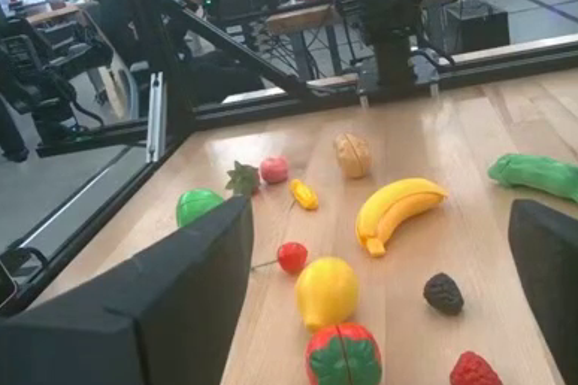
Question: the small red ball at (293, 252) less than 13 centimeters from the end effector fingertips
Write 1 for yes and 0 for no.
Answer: 0

